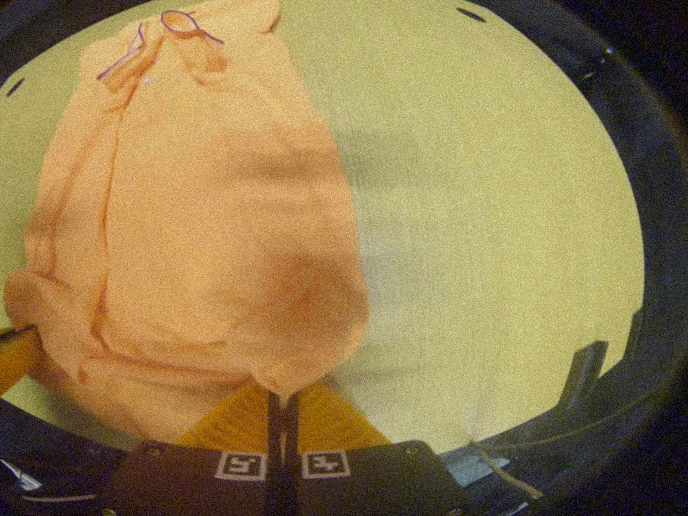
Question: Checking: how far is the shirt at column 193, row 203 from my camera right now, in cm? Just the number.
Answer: 15.0

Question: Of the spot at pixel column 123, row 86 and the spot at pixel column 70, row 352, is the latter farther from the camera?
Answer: No.

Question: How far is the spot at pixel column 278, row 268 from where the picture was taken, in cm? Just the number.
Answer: 15.2

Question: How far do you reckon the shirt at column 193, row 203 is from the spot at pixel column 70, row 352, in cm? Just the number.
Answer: 16.3

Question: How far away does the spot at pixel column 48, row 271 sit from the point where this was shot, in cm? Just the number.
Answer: 12.4

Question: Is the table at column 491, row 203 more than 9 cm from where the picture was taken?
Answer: Yes.

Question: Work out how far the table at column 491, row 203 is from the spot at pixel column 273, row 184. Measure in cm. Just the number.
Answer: 15.2

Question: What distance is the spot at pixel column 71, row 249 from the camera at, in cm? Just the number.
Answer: 13.0

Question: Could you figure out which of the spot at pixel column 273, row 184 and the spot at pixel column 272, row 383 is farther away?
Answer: spot at pixel column 273, row 184

